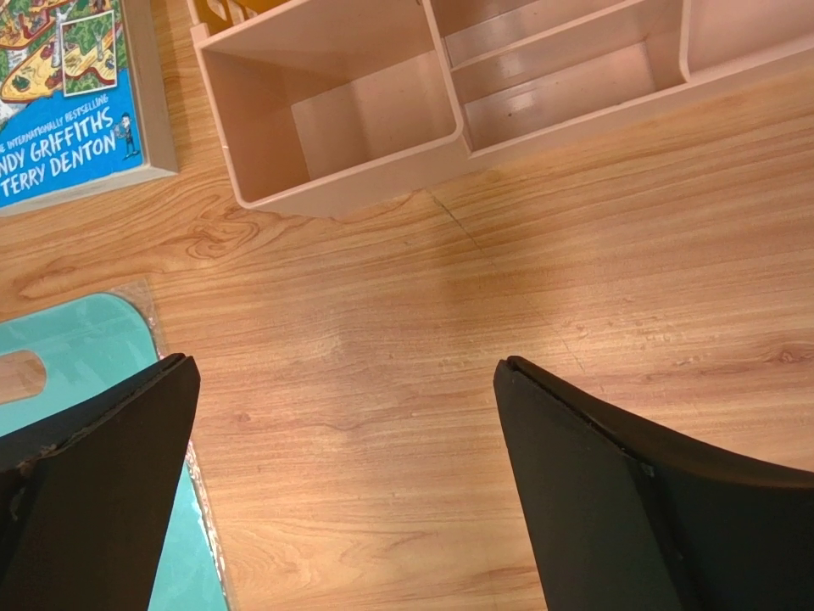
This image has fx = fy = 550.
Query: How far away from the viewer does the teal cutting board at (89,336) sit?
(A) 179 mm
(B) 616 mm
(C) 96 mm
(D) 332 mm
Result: D
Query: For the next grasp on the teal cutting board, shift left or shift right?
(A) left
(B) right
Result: A
